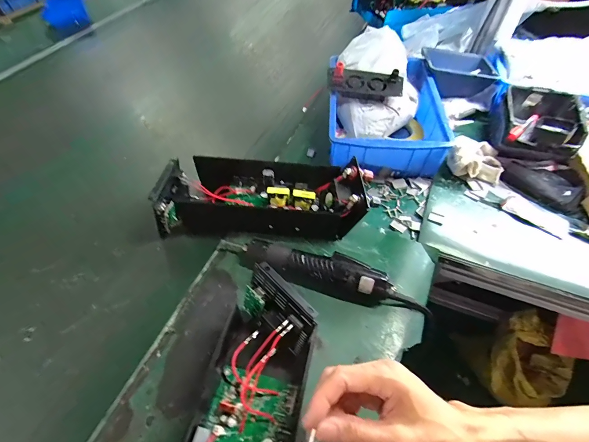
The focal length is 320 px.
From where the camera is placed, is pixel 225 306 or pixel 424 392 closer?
pixel 424 392

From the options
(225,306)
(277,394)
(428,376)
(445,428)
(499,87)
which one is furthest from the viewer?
(428,376)

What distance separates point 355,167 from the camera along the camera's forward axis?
0.459m

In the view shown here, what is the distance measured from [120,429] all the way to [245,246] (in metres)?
0.248

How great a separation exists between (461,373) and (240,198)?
964 mm

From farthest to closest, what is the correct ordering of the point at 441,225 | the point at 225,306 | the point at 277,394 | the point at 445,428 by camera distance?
the point at 441,225 > the point at 225,306 > the point at 277,394 > the point at 445,428

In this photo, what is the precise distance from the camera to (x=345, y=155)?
53.7 centimetres

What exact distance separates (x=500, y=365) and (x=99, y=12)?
191.5cm

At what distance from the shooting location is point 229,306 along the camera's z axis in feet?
1.397

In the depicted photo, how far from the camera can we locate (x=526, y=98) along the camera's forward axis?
1.940ft

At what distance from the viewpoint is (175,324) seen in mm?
409

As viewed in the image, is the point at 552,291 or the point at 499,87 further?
the point at 499,87

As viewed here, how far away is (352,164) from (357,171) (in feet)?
0.039

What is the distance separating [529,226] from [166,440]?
57.0 cm

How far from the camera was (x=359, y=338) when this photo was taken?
40.5 cm

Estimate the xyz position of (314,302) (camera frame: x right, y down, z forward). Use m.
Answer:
(0.026, 0.109, 0.426)

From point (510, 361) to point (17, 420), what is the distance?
1377 millimetres

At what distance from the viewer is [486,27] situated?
66.6 cm

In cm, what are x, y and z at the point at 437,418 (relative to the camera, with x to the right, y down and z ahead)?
(11.2, 15.5, 25.1)

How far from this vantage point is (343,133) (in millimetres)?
606

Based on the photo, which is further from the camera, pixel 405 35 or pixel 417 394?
pixel 405 35

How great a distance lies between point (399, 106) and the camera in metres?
0.579

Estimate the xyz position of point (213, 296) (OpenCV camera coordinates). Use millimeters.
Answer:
(-110, 103, 433)
